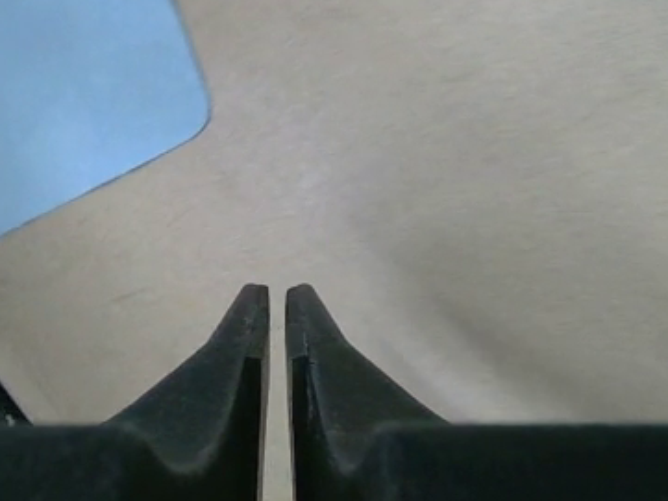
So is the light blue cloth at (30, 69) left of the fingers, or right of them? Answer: Left.
